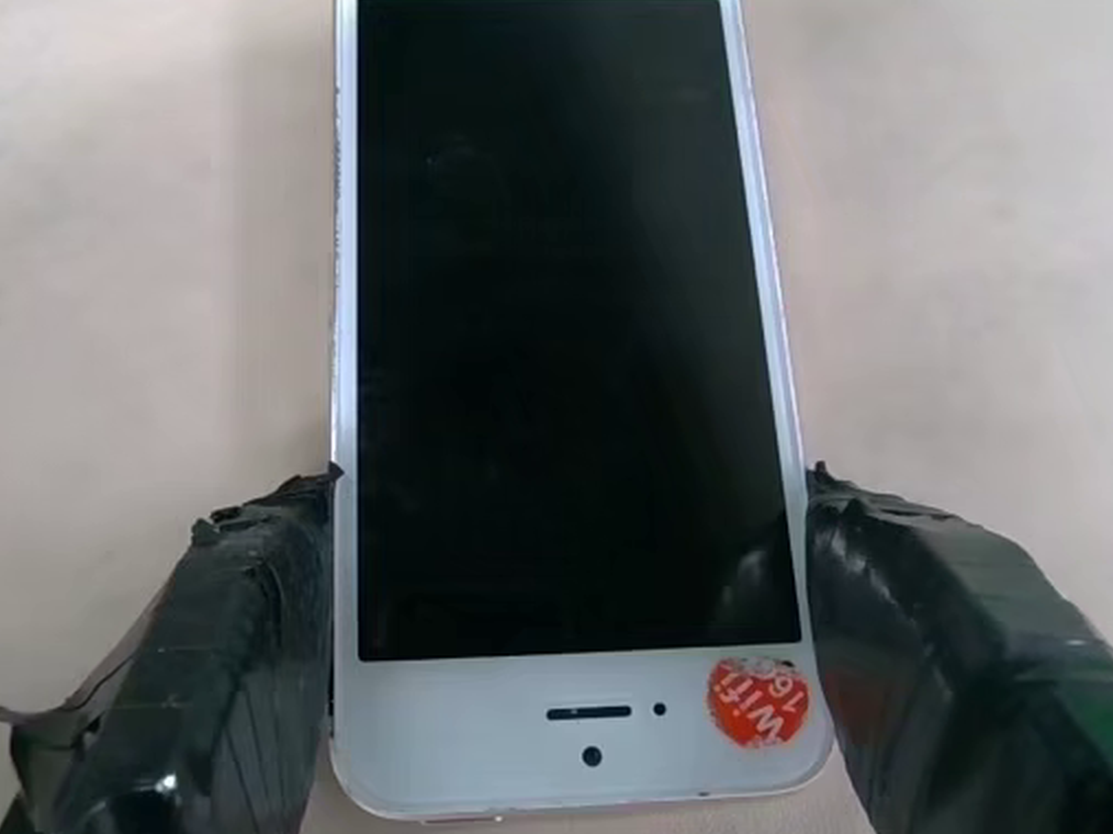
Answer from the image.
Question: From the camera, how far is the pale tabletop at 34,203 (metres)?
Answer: 0.118 metres

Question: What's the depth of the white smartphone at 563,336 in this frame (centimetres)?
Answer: 10.5 centimetres

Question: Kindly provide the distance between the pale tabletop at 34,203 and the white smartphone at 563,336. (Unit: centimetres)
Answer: 7.5 centimetres

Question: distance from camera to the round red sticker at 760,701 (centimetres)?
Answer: 9.4 centimetres

